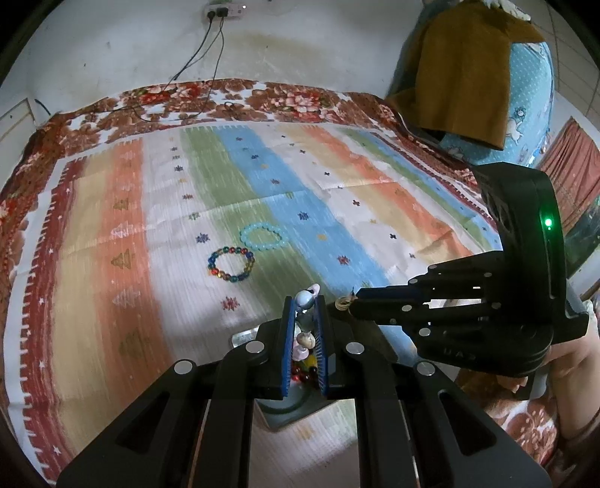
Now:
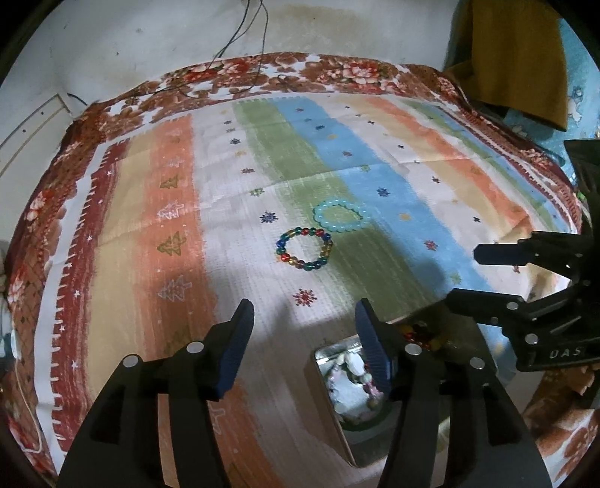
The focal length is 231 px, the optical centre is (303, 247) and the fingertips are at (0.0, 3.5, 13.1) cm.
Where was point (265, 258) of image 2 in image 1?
[199, 272]
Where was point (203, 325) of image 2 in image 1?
[150, 326]
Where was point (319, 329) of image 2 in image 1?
[241, 328]
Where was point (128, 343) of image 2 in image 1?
[89, 344]
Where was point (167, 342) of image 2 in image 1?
[121, 342]
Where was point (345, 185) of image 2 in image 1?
[270, 211]
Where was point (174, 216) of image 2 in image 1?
[125, 235]
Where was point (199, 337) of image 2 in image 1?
[147, 335]
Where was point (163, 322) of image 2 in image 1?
[117, 325]
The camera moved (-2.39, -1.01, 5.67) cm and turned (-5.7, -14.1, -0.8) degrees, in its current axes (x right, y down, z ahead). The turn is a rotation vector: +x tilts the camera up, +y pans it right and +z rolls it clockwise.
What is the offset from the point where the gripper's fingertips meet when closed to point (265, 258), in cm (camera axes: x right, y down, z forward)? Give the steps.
Same point in image 1: (199, 272)
Lens distortion: too large to triangulate
Depth by eye: about 25.9 cm
Right of the camera = (x - centre x) * depth / focal length = (265 - 303) * 25.9 / 231 = -4.3 cm
Down from the camera = (y - centre y) * depth / focal length = (258 - 247) * 25.9 / 231 = 1.2 cm
Offset = (right, down, depth) - fingertips = (-4.3, 1.2, 25.9) - (0.0, 3.5, 13.1) = (-4.3, -2.3, 12.8) cm
If I closed now, would that point be between the fingertips? no
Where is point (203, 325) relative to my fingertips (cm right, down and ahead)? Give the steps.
Same point in image 1: (150, 326)
Lens distortion: too large to triangulate
Depth by eye: about 20.2 cm
Right of the camera: about -9.8 cm
Down from the camera: about 7.6 cm
Offset = (right, down, depth) - fingertips = (-9.8, 7.6, 20.2) - (0.0, 3.5, 13.1) = (-9.8, 4.1, 7.1) cm
If I closed now, would that point be between the fingertips? no
